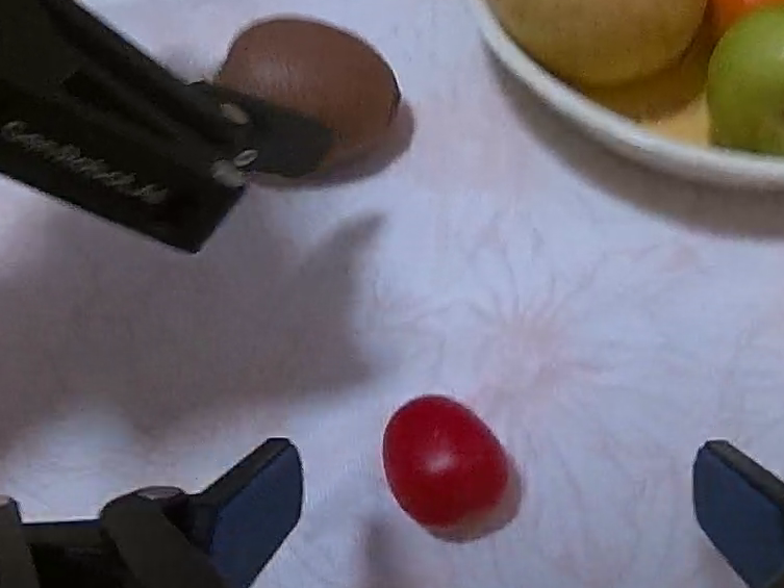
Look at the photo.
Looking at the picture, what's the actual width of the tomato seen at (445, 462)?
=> 2.9 cm
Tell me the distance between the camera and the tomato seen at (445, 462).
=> 18.4 cm
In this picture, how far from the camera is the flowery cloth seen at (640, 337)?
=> 22.4 cm
